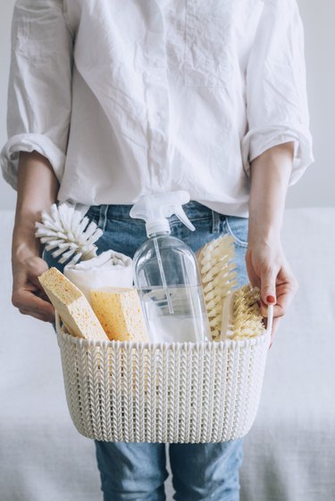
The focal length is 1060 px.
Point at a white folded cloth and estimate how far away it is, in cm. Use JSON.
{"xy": [101, 272], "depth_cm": 147.4}
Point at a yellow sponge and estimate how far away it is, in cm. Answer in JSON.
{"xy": [71, 306], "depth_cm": 140.0}
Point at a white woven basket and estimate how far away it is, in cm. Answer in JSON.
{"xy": [163, 389], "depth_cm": 145.6}
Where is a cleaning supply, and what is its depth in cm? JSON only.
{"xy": [168, 273], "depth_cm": 156.2}
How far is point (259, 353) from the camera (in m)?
1.481
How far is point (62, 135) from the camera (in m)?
1.845
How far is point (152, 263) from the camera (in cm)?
156.7
